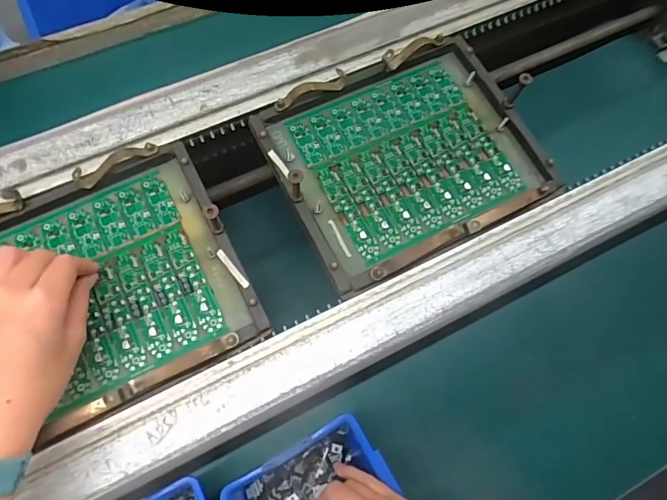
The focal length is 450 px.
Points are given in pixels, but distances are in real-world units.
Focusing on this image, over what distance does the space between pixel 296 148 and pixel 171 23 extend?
25.5 cm

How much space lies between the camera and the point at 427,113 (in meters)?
0.412

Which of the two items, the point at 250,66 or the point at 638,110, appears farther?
the point at 638,110

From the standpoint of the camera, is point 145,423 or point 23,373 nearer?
point 23,373

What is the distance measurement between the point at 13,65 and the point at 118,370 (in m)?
0.365

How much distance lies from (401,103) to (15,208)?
1.091 feet

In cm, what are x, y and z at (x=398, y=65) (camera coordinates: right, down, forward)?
(5.9, -16.7, 40.7)

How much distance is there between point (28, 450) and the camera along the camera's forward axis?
254mm

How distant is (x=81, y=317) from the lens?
0.978 ft

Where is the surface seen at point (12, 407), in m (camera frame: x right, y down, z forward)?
(-0.181, 0.088, 0.249)

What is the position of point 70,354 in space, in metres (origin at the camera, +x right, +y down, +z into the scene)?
(-0.166, 0.066, 0.280)

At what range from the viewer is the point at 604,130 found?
0.621 metres

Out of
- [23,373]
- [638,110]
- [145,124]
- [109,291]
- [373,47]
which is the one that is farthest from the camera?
[638,110]

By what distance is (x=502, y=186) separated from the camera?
15.40 inches

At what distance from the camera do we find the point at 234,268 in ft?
1.123

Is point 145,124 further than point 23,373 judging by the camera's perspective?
Yes

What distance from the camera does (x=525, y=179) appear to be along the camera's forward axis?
0.394 meters

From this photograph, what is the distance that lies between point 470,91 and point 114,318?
1.198 feet

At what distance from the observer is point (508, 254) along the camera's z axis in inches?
14.13

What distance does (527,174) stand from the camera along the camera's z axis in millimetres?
396

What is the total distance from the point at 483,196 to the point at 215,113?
24.3cm

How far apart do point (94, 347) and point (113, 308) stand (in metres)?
0.031

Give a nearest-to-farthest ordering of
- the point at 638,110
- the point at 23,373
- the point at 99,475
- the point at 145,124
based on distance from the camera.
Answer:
1. the point at 23,373
2. the point at 99,475
3. the point at 145,124
4. the point at 638,110
